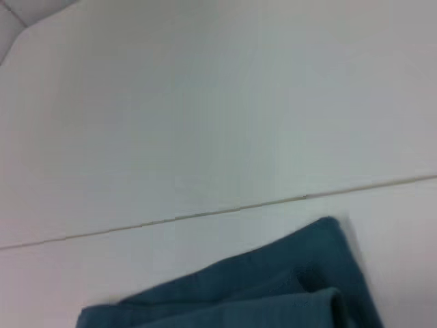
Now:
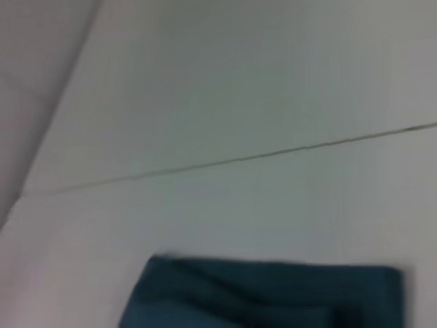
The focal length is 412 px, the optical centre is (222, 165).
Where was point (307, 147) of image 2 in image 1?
[214, 214]
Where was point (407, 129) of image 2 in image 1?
[302, 200]
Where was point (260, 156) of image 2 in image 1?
[169, 221]
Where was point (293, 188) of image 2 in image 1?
[200, 256]
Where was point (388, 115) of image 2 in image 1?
[285, 185]
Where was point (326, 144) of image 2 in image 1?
[231, 211]
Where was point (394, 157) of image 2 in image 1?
[291, 227]
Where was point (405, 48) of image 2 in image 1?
[299, 123]
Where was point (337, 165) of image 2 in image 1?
[241, 232]
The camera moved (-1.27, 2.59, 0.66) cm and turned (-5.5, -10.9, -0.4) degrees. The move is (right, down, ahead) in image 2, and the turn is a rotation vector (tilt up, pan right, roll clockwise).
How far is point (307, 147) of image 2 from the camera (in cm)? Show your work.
In image 1: (214, 214)
Lens distortion: small
With the camera's turn undone = (214, 214) rotated by (5.5, 10.9, 0.4) degrees = (293, 175)
Disparity in y = 175 - 147 = 28 px
Pixels from centre = 175 - 165 = 10 px
Depth = (focal length * move down - pixels from centre * move ahead) / disparity = (412 * 2.59 - 10 * 0.66) / 28 = (1067.08 - 6.6) / 28 = 1060.48 / 28 = 37.9 cm
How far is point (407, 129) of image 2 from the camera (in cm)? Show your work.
In image 1: (302, 200)
Lens distortion: small
With the camera's turn undone = (302, 200) rotated by (5.5, 10.9, 0.4) degrees = (387, 162)
Disparity in y = 162 - 129 = 33 px
Pixels from centre = 162 - 165 = -3 px
Depth = (focal length * move down - pixels from centre * move ahead) / disparity = (412 * 2.59 - (-3) * 0.66) / 33 = (1067.08 - (-1.98)) / 33 = 1069.06 / 33 = 32.4 cm
